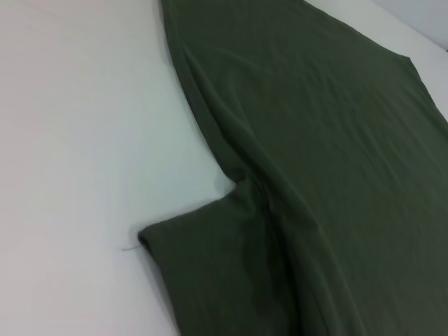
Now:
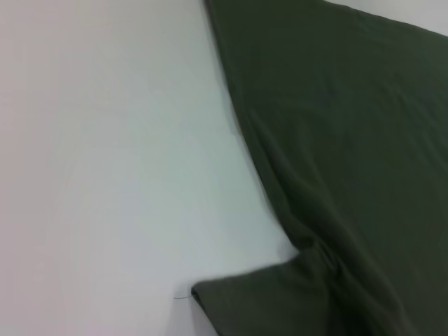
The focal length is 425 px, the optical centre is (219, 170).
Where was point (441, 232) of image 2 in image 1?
[352, 196]
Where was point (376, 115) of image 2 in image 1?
[306, 87]
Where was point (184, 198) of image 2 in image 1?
[99, 105]
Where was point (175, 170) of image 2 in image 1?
[93, 77]
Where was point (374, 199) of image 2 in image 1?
[294, 155]
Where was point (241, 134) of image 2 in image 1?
[172, 65]
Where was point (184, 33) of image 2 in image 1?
out of view
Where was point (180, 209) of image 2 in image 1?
[93, 114]
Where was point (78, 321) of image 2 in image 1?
out of view
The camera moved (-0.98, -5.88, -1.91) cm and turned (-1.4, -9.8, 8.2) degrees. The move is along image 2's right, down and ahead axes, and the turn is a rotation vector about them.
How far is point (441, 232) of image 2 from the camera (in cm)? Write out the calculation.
Same point in image 1: (352, 196)
Lens distortion: small
Without the rotation = (352, 196) rotated by (1.4, 9.8, -8.2) degrees = (439, 161)
Shift in y = 161 - 232 = -71 px
Pixels from centre = 161 - 170 = -9 px
Depth = (focal length · move down - pixels from centre · move ahead) / shift = (425 · (-5.88) - (-9) · (-1.91)) / (-71) = (-2499 - 17.19) / (-71) = -2516.19 / (-71) = 35.4 cm
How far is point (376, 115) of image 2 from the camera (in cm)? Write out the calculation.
Same point in image 1: (306, 87)
Lens distortion: small
Without the rotation = (306, 87) rotated by (1.4, 9.8, -8.2) degrees = (371, 54)
Shift in y = 54 - 115 = -61 px
Pixels from centre = 54 - 170 = -116 px
Depth = (focal length · move down - pixels from centre · move ahead) / shift = (425 · (-5.88) - (-116) · (-1.91)) / (-61) = (-2499 - 221.56) / (-61) = -2720.56 / (-61) = 44.6 cm
